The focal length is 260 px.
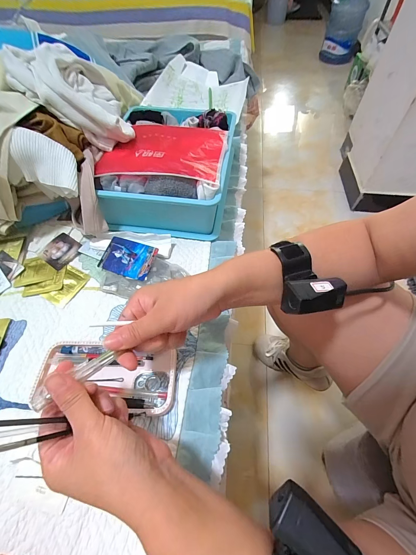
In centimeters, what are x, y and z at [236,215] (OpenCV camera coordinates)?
(5.7, -12.3, 51.4)

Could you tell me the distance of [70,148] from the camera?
1.358 ft

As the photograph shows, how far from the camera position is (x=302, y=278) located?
0.28m

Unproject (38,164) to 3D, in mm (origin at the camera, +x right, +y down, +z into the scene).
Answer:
(-249, -165, 380)

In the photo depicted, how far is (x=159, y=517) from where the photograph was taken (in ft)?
0.57

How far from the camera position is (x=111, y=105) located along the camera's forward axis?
0.50 meters

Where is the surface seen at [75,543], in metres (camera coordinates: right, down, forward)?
(-0.126, 0.253, 0.247)

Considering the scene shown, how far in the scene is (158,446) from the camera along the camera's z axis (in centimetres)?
21.7

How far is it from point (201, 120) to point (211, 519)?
0.60 meters

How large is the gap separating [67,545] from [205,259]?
0.36 meters

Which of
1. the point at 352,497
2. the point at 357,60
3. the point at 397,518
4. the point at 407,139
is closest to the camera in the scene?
the point at 397,518

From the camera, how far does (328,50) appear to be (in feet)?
6.77

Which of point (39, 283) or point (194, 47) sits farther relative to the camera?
point (194, 47)

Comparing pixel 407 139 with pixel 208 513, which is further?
pixel 407 139

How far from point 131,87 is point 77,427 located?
2.329 ft

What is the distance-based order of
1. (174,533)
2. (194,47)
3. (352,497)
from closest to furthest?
(174,533)
(352,497)
(194,47)

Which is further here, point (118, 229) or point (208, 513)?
point (118, 229)

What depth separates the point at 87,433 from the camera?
19.1cm

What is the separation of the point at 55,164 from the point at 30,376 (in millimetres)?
297

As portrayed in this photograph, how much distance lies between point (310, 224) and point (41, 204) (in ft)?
3.29

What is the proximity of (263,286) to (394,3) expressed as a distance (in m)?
1.89

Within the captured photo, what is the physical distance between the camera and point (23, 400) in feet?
1.04

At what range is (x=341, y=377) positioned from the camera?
0.42 metres
